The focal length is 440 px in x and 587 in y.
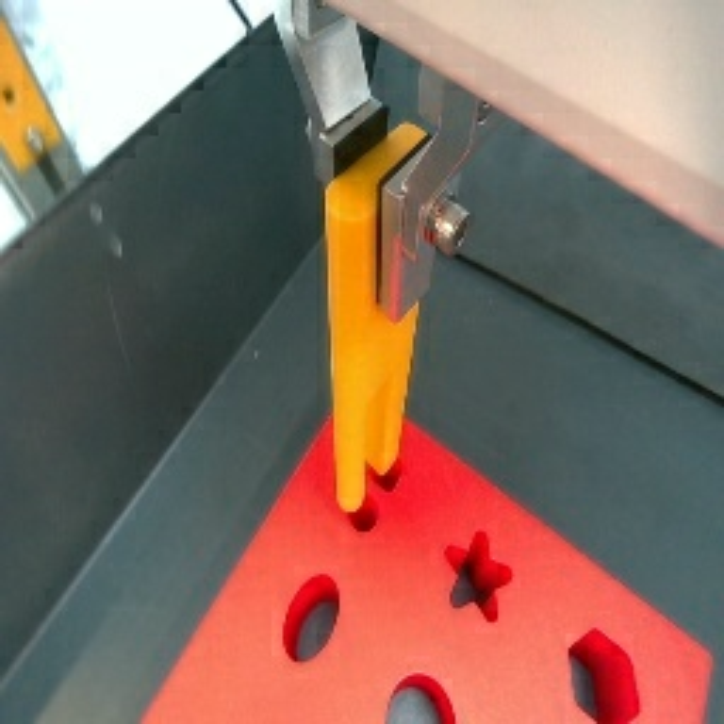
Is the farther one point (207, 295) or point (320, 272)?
point (320, 272)

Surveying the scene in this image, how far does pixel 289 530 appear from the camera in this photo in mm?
262

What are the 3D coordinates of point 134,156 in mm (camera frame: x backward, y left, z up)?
(-278, 139, 98)

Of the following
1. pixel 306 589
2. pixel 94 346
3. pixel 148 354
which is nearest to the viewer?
pixel 306 589

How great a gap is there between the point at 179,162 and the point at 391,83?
0.211 metres

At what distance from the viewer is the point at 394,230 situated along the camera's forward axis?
125mm

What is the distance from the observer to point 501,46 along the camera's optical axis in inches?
2.73

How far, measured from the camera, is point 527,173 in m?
0.375

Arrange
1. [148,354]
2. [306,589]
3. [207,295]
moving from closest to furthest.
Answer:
1. [306,589]
2. [148,354]
3. [207,295]

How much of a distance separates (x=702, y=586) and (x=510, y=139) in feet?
0.935

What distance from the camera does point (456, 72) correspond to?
0.077 metres

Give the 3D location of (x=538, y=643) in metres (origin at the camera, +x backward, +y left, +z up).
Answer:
(-0.231, -0.098, -0.112)

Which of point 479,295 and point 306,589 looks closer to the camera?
point 306,589

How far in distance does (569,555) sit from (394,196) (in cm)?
20.8

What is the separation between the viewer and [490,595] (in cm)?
27.1

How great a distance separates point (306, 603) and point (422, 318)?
20.7cm

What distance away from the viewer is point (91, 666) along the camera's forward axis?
0.277m

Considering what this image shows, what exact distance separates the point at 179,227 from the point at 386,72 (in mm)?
225

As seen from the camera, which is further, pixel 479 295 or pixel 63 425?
pixel 479 295

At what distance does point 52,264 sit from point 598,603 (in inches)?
13.34

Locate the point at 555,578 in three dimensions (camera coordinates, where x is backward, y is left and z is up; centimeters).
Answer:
(-24.5, -11.3, -9.1)

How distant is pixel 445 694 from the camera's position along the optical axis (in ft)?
0.735

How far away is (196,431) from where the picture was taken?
348 mm
